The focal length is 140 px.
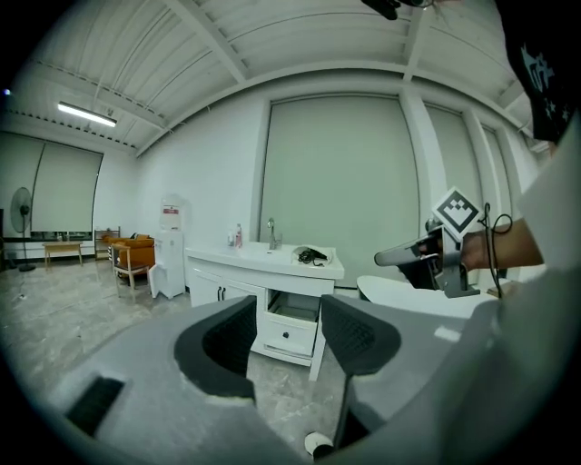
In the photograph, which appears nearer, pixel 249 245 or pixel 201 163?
pixel 249 245

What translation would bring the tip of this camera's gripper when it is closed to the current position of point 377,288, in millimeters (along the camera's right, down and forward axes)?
(492, 282, 575)

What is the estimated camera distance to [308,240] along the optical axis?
1231mm

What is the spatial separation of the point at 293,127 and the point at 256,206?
991mm

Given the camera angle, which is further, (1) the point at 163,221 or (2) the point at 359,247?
(1) the point at 163,221

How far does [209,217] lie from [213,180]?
42.4 cm

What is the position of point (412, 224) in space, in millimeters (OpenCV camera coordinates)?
(1070, -52, 975)

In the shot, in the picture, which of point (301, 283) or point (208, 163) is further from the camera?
point (208, 163)

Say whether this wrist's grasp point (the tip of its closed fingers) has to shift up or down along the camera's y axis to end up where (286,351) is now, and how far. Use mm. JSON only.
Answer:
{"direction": "down", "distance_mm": 645}

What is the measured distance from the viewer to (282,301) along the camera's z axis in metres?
0.899

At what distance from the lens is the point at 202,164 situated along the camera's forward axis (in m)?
1.442

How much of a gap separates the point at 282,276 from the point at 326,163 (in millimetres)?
1106

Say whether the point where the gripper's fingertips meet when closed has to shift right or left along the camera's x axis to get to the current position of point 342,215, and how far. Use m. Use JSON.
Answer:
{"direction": "right", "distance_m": 0.445}

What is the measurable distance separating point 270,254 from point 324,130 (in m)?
1.351

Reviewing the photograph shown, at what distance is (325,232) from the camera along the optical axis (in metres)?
1.191

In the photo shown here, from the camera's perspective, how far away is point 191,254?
796 millimetres

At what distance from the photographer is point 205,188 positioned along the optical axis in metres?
1.400

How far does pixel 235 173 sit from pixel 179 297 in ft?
5.470

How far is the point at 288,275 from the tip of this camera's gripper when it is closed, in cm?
55.7

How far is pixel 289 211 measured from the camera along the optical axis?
129.1cm

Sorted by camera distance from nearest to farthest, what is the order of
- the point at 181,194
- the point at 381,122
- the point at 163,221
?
the point at 381,122, the point at 163,221, the point at 181,194

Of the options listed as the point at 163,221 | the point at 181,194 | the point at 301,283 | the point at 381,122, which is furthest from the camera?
the point at 181,194

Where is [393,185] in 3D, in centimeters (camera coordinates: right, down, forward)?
(91.9, -40.4, 103.0)

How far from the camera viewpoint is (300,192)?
1268mm

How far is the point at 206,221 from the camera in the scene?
1376mm

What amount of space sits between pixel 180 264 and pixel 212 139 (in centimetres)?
166.9

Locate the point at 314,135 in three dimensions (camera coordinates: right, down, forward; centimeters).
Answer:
(24.5, -99.3, 125.5)
